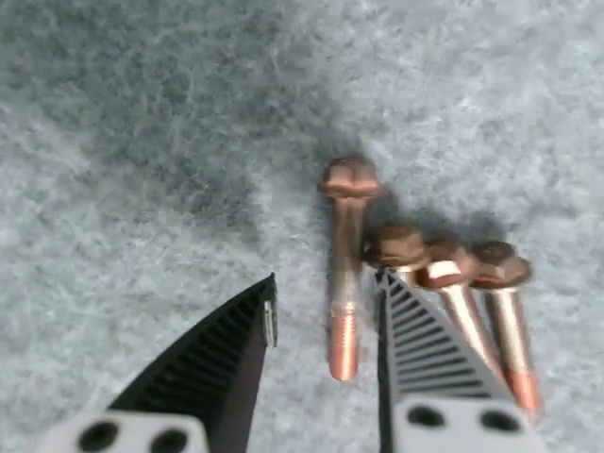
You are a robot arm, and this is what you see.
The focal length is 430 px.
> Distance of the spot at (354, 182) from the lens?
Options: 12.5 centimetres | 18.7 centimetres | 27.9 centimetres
12.5 centimetres
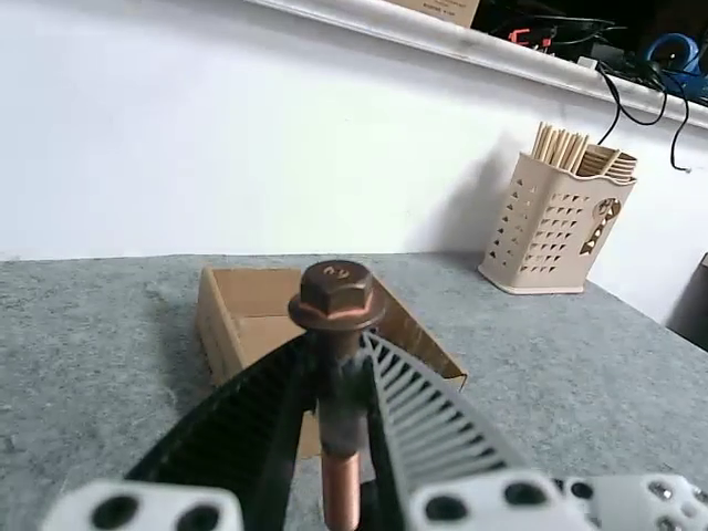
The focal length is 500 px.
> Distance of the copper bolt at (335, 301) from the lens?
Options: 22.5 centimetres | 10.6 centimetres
10.6 centimetres
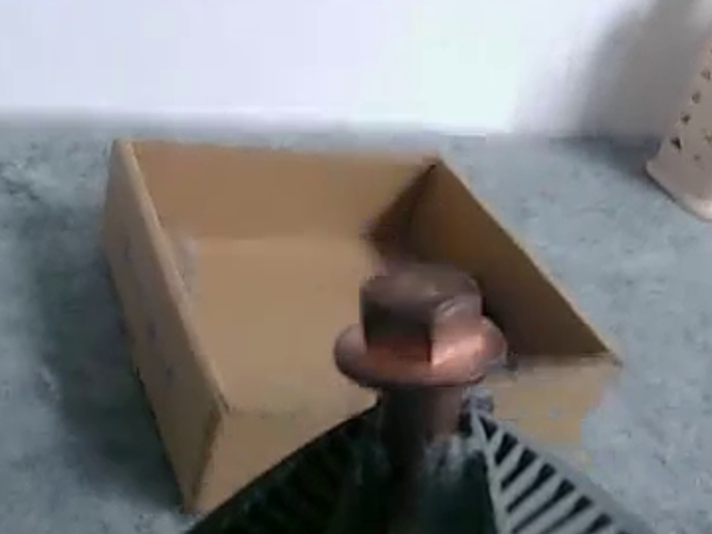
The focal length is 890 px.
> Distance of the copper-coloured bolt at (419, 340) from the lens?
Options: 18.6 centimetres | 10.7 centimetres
10.7 centimetres
